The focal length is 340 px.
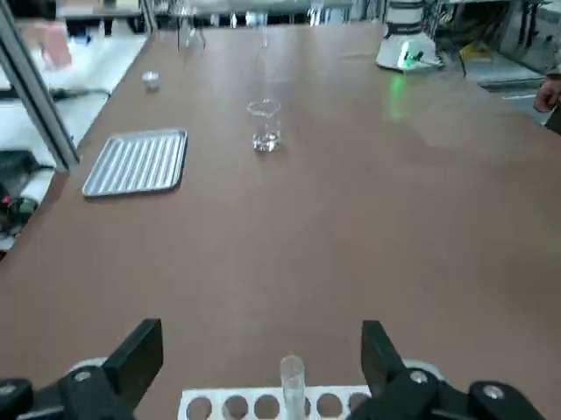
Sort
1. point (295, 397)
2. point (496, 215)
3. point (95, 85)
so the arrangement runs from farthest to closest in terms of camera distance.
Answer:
point (95, 85)
point (496, 215)
point (295, 397)

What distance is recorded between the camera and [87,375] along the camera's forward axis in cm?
9.6

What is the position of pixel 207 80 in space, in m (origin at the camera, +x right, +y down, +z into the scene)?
(-0.258, -0.462, 1.168)

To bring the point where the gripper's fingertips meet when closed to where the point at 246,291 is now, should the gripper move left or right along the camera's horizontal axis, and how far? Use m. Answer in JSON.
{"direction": "left", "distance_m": 0.045}

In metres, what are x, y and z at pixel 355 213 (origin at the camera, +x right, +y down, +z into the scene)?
(0.138, -0.002, 0.640)

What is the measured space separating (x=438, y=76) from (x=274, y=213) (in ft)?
2.882

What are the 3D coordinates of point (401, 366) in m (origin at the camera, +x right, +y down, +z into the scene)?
(0.037, 0.046, 0.103)

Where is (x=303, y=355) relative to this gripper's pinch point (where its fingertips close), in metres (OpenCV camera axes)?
(0.036, 0.132, 0.283)

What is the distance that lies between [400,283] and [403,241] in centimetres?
9.3

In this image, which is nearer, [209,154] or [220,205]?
[220,205]

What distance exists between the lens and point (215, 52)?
141.3 cm

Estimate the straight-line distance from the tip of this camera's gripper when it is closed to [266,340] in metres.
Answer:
0.323

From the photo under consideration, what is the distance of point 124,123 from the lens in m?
0.944

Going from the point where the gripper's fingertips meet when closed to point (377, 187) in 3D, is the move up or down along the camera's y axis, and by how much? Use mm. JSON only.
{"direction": "up", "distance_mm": 106}

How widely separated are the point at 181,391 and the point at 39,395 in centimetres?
35.8

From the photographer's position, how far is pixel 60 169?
774mm

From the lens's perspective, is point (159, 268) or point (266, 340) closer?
point (266, 340)

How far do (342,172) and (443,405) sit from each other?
2.206 ft

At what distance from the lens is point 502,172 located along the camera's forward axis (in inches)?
28.59

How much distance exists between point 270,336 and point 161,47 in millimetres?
1464

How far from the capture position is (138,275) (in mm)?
544

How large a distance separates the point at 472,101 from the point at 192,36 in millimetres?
1227

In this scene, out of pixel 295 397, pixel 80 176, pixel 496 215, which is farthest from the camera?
pixel 80 176

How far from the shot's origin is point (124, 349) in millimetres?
113

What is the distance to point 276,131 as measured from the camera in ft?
2.876

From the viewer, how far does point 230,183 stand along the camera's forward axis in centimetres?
72.3

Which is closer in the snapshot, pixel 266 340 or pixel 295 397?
pixel 295 397
